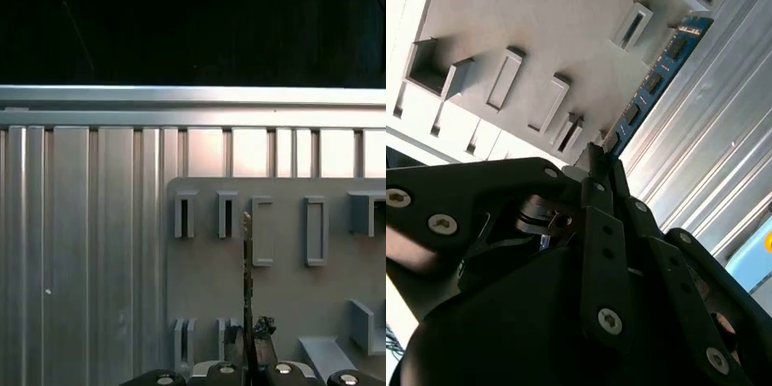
Q1. Less than 10 centimeters between the lens and point (272, 300)?
A1. no

Q2. Quick one: depth of point (68, 130)? No need to be exact. Tell me briefly.
A2. Maybe 34 centimeters.

Q3. Give the 3D distance separating the fixture located at (289, 293) and point (104, 170). No need to be exact. Tell me briefly.
A3. It's about 20 centimeters.

